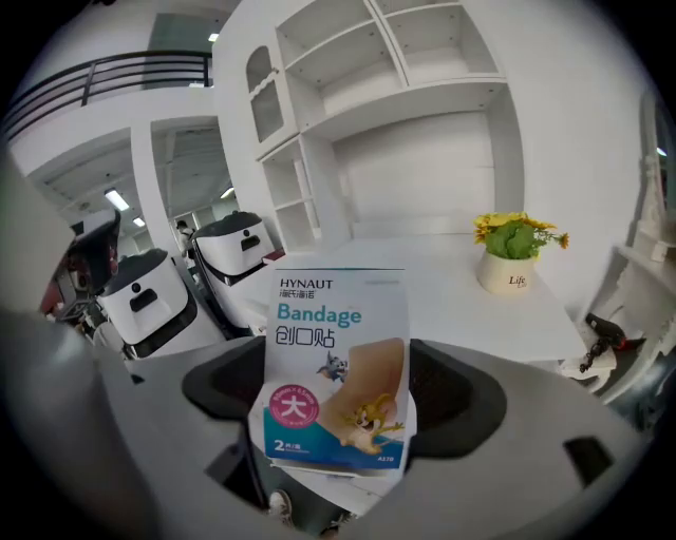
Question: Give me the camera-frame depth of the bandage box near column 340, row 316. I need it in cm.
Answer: 8.2

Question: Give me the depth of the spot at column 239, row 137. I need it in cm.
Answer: 108.4

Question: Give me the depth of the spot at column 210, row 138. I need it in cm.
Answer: 167.7

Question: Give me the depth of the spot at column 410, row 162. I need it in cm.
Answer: 59.7

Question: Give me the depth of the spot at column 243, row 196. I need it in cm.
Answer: 144.6

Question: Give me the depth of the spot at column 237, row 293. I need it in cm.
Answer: 54.6

